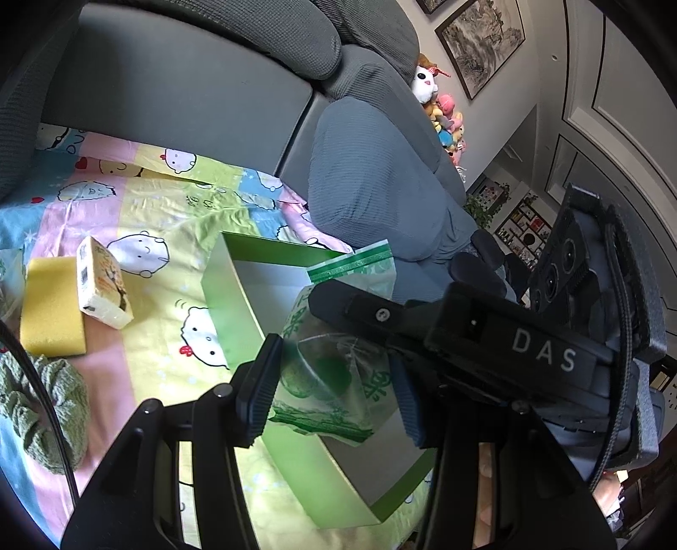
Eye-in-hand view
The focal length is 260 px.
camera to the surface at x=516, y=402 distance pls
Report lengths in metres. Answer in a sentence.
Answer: The camera is separated from the surface at x=516, y=402 by 0.062 m.
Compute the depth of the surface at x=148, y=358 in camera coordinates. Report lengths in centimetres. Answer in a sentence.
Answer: In camera coordinates, the surface at x=148, y=358 has a depth of 16.3 cm.
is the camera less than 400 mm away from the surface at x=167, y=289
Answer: Yes
